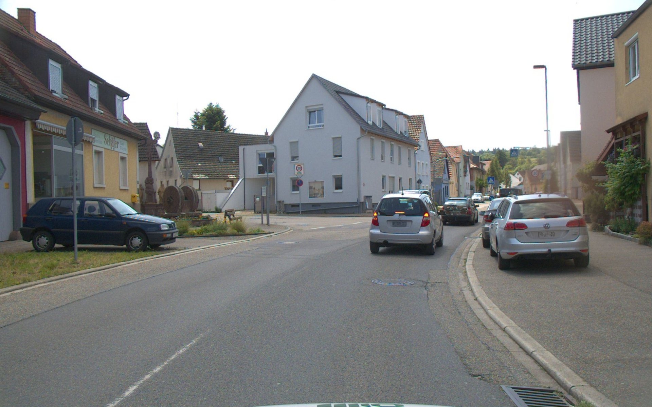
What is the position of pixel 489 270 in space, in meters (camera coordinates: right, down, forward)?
(3.21, 1.36, 11.12)

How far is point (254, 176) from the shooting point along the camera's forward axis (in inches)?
2274

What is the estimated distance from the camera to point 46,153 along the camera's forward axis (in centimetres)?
2521

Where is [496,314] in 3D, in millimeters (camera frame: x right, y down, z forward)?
(2177, 1441, 7225)

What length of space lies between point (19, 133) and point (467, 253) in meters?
15.5

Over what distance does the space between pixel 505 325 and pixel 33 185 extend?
732 inches

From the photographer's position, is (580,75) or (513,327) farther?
(580,75)

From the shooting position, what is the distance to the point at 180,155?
64.6 meters

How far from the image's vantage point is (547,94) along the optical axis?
30721 mm

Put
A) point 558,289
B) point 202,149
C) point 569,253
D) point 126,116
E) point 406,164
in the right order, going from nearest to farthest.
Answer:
point 558,289 < point 569,253 < point 126,116 < point 406,164 < point 202,149

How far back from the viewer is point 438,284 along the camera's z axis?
32.2ft

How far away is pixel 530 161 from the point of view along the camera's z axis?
40.9m

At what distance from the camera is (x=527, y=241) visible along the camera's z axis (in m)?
10.5

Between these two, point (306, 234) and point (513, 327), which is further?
point (306, 234)

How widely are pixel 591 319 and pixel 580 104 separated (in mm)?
21145

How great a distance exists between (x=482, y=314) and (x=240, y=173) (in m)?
52.4

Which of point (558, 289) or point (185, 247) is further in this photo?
point (185, 247)

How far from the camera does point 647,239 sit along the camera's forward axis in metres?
14.3

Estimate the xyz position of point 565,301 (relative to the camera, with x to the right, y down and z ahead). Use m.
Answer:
(3.34, 1.38, 7.80)

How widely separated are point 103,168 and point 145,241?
13759mm

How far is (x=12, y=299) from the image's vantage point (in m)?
8.03

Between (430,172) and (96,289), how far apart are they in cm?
5977

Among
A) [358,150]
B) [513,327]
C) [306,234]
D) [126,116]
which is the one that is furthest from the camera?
[358,150]
